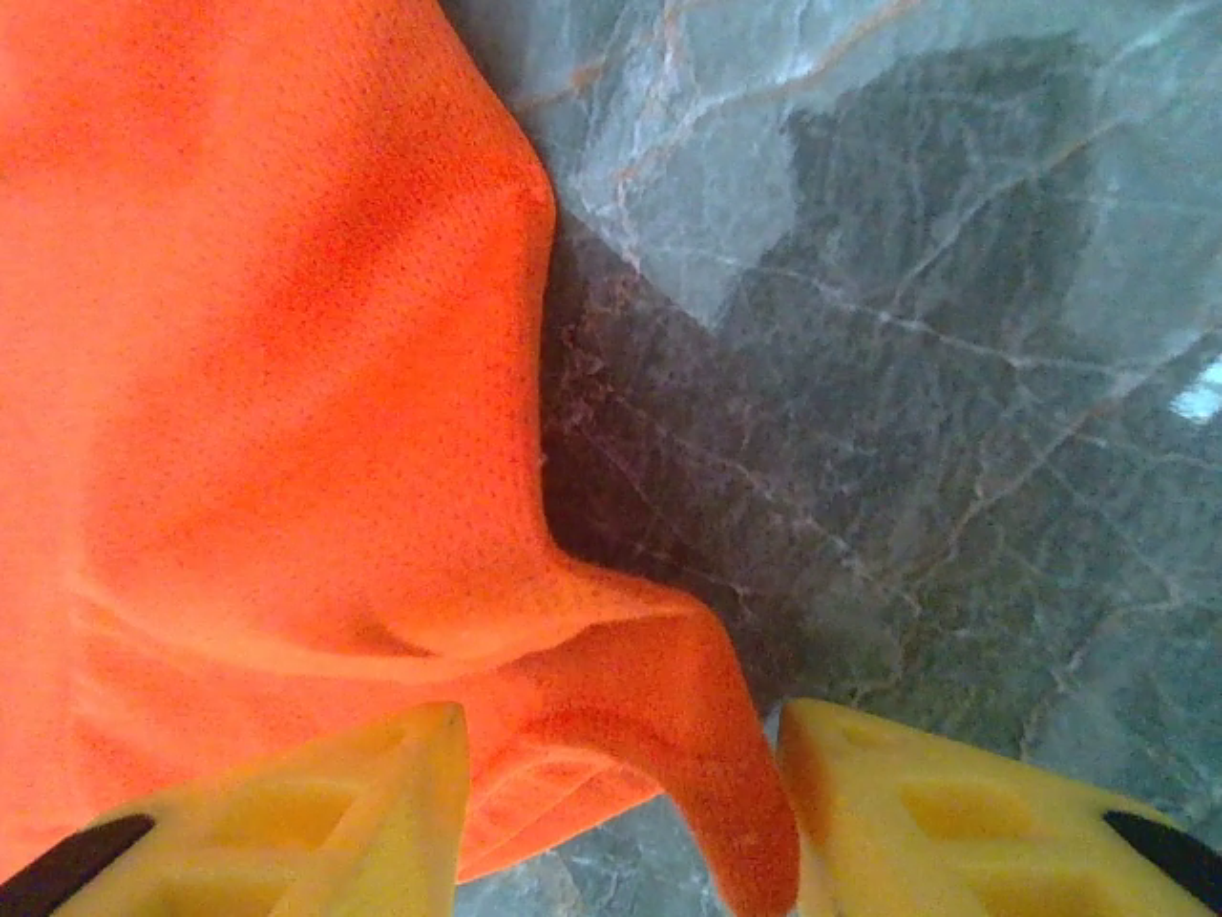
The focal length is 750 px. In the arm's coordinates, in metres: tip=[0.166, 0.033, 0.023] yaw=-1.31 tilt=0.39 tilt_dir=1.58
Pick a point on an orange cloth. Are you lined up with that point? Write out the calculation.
Orange cloth: pixel (277, 205)
Going straight down, the gripper lands at: (640, 699)
Offset right in the picture ~ -0.049 m
Offset up in the picture ~ 0.063 m
Picture right, in the arm's axes = (cos(yaw), sin(yaw)) = (cos(-1.31), sin(-1.31)) = (0.258, -0.966)
Picture up, in the arm's axes = (-sin(yaw), cos(yaw)) = (0.966, 0.258)
Move = offset right * picture right + offset up * picture up = -0.049 * (0.258, -0.966) + 0.063 * (0.966, 0.258) = (0.048, 0.064) m
New position = tip + move = (0.166, 0.033) + (0.048, 0.064) = (0.214, 0.097) m
Length of the move = sqrt(0.048**2 + 0.064**2) = 0.080 m
Lined up (within 0.02 m)? 0.080 >= 0.02, so no
